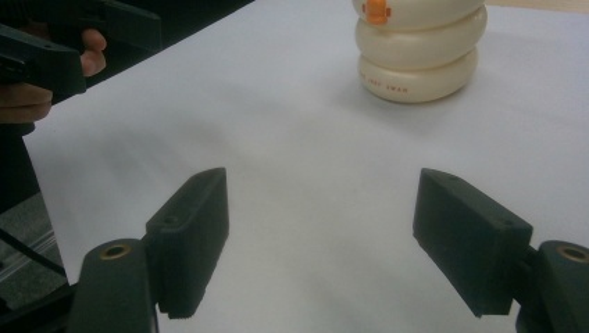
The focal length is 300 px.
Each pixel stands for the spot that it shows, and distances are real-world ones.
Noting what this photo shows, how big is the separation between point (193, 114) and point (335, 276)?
238mm

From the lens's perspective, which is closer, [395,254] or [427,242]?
[427,242]

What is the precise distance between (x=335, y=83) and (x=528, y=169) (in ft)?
0.601

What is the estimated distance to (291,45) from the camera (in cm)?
39.8

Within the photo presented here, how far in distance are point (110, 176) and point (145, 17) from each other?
0.155m

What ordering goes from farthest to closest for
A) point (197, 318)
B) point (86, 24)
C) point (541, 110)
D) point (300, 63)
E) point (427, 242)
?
point (300, 63) → point (541, 110) → point (86, 24) → point (197, 318) → point (427, 242)

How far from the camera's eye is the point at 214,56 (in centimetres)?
42.4

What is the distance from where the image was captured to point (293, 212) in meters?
0.212

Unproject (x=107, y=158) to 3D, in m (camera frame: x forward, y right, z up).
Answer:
(0.307, -0.191, 0.008)

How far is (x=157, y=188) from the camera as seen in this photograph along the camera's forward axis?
0.261m

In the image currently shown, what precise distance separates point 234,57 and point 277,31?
8.2cm

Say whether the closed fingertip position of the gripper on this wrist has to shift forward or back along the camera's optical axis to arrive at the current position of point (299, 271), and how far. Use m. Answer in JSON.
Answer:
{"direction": "forward", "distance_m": 0.069}

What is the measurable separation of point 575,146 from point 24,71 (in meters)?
0.326

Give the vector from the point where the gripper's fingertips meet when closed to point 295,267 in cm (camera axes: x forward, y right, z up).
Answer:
(7.2, -0.8, -5.5)

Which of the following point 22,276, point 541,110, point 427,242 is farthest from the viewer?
point 22,276

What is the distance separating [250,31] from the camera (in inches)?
18.09

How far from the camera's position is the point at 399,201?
0.656 ft

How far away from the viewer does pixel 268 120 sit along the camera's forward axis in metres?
0.293

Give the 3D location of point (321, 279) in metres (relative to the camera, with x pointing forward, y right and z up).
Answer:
(0.175, 0.016, -0.066)

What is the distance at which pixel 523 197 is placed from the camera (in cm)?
18.3

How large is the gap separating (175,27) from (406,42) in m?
0.456

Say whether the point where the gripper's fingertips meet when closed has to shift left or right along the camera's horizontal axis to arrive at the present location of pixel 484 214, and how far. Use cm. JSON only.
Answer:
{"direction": "right", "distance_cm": 3.7}

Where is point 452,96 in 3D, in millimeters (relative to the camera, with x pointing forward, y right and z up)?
(260, 137, 61)

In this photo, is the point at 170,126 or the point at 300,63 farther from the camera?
the point at 300,63

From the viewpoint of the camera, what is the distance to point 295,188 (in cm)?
22.7

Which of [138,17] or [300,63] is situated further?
[300,63]

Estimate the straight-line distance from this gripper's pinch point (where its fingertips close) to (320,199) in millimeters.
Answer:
105
